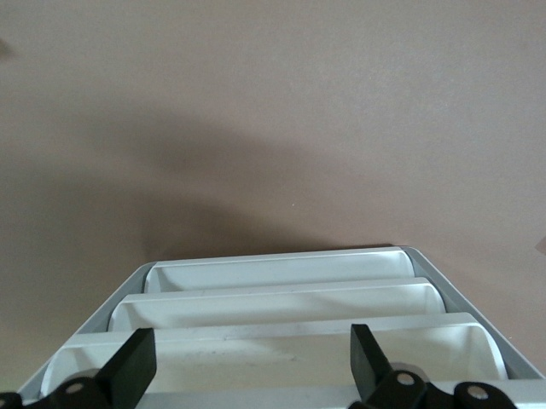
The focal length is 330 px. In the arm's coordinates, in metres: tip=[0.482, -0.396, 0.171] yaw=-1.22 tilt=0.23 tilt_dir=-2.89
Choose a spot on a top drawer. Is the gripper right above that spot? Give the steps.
Top drawer: at (273, 353)
Spot straight below the gripper: (269, 214)
Error right in the image ~ 0.008 m
Error up in the image ~ -0.036 m
Image right, in the arm's axes = (cos(yaw), sin(yaw)) = (cos(-1.22), sin(-1.22)) = (0.344, -0.939)
Image up, in the arm's axes = (-sin(yaw), cos(yaw)) = (0.939, 0.344)
Move = error right * image right + error up * image up = 0.008 * (0.344, -0.939) + (-0.036) * (0.939, 0.344) = (-0.031, -0.020) m
Goal = tip + move = (0.482, -0.396) + (-0.031, -0.020) = (0.451, -0.416) m
Length of the move = sqrt((-0.031)**2 + (-0.020)**2) = 0.037 m
Lined up (within 0.02 m)? 0.037 >= 0.02, so no
